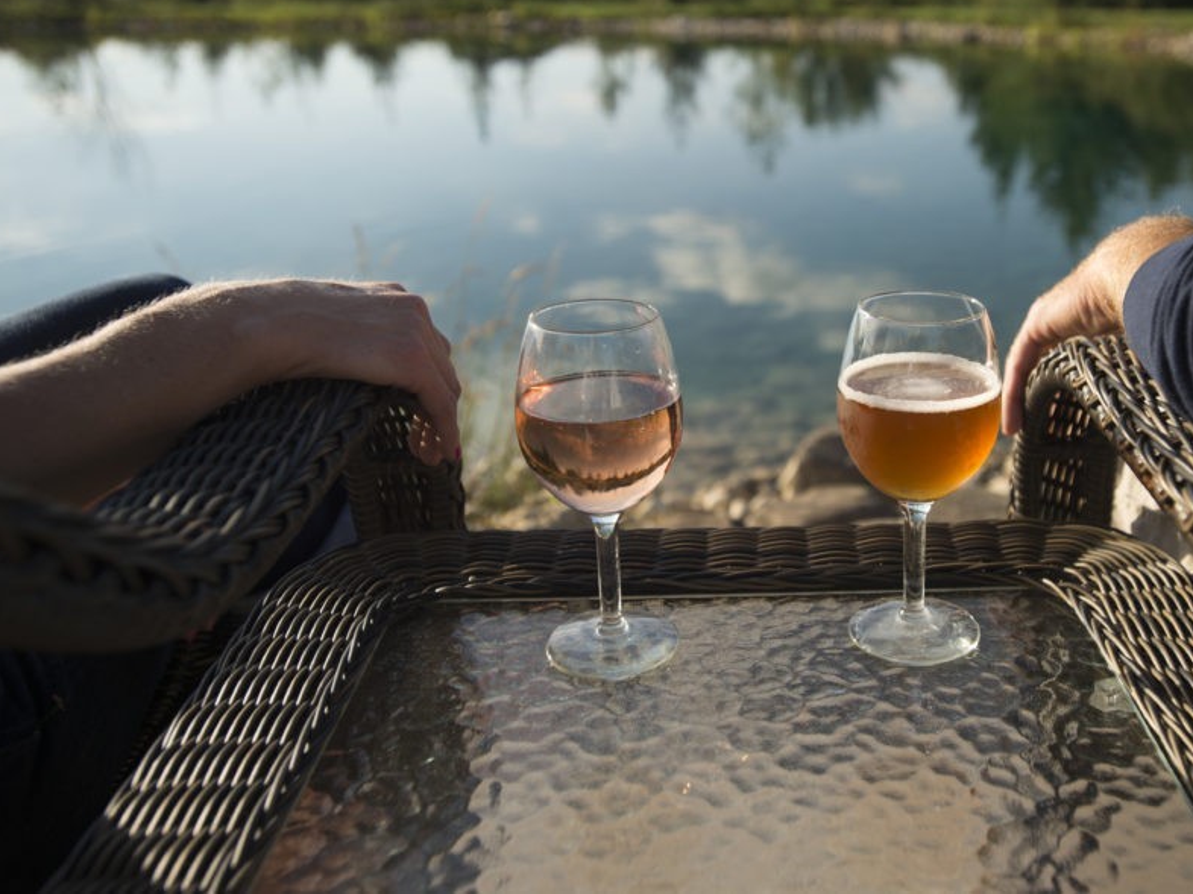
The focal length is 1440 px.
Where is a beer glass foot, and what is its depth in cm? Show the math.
Position in the image: (914, 632)
Opposite edges: (849, 630), (976, 635)
Span in the image = sqrt((976 - 849)**2 + (635 - 630)**2) = 127 px
Real span ~ 6.2 cm
Depth = focal length * real span / span in the image = 1440 * 6.2 / 127 = 70.3 cm
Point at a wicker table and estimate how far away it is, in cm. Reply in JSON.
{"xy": [747, 726], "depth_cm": 63.4}
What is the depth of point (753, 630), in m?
0.71
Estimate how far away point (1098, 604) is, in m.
0.71
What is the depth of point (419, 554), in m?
0.76
